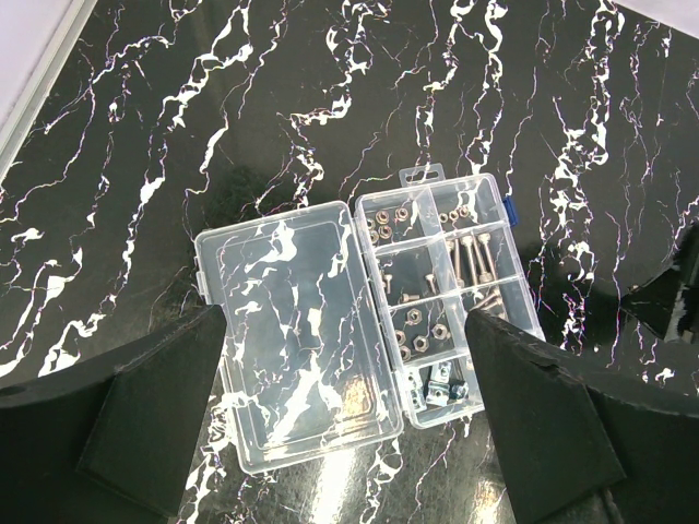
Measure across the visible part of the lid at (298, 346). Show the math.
Real span ≈ 20.9 cm
Endpoints: (268, 217), (324, 452)
Span in the image = √((324 − 268)² + (452 − 217)²) = 242 px
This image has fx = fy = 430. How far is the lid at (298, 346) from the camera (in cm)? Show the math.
Distance from the camera = focal length × real span / span in the image = 430 × 20.9 / 242 = 37.1 cm
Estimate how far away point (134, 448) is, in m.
0.09
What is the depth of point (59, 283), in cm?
34.6
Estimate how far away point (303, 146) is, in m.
0.40
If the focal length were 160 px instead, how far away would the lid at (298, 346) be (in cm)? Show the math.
Distance from the camera = focal length × real span / span in the image = 160 × 20.9 / 242 = 13.8 cm
